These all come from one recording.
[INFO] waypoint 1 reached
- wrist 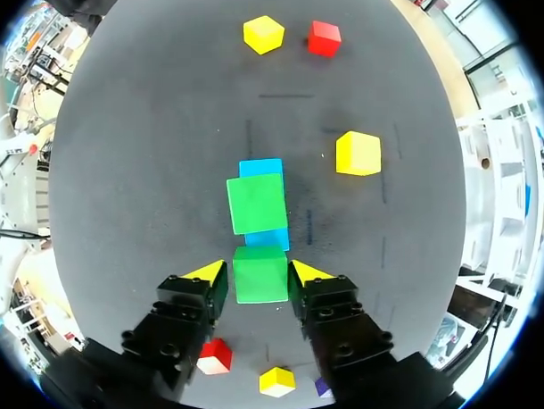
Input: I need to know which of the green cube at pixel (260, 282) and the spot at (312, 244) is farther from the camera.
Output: The spot at (312, 244).
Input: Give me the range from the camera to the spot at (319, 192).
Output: 16.2 centimeters.
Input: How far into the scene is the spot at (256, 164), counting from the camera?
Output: 12.7 centimeters.
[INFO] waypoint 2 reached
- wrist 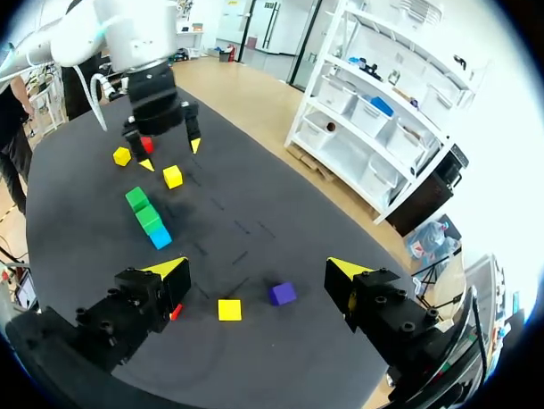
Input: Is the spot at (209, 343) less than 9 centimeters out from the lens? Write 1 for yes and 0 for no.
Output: 0
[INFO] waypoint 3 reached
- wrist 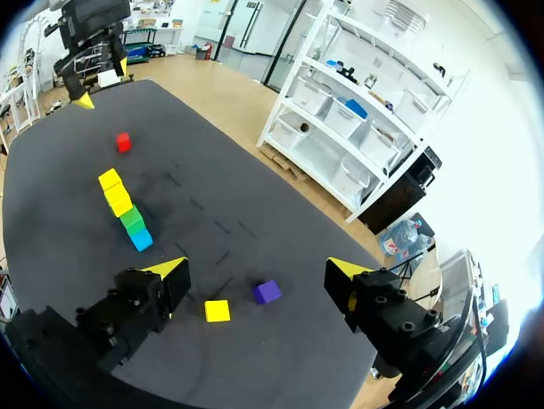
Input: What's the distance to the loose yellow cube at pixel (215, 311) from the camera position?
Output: 21.9 centimeters.
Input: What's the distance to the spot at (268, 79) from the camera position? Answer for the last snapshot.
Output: 281.0 centimeters.
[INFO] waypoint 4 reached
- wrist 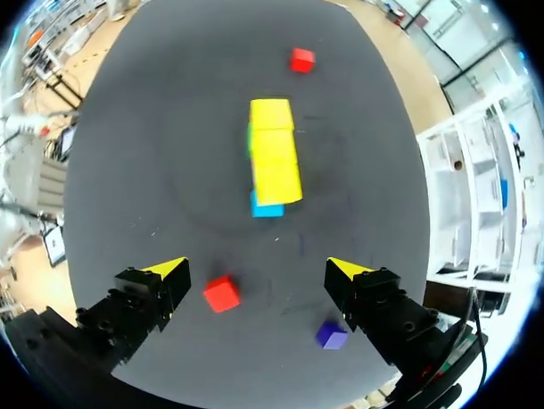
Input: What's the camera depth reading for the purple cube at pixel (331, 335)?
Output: 20.3 centimeters.
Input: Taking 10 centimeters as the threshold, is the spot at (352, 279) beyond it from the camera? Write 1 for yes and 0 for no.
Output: 0
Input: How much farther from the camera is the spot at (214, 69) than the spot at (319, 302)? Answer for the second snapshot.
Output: 236.7 centimeters.
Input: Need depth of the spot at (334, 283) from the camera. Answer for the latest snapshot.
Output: 9.9 centimeters.
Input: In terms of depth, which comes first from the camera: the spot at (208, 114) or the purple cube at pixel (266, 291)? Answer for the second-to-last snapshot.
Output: The purple cube at pixel (266, 291).
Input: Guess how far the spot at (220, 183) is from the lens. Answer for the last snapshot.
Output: 22.1 centimeters.
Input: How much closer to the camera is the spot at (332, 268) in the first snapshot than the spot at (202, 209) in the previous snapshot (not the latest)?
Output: 17.0 centimeters.
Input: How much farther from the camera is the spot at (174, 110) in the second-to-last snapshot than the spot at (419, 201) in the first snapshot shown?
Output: 30.4 centimeters.
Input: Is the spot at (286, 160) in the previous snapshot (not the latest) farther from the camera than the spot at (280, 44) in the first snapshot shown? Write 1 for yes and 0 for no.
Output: 1
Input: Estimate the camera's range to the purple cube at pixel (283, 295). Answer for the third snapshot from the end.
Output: 25.8 centimeters.
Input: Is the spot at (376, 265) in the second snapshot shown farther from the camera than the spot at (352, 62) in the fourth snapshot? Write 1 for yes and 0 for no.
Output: 1
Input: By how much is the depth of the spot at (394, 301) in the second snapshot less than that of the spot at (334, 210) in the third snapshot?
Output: 157.0 centimeters.
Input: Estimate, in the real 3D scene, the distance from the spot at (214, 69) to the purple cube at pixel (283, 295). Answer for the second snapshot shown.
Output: 366.0 centimeters.
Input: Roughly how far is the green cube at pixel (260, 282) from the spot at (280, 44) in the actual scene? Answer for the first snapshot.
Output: 22.1 centimeters.
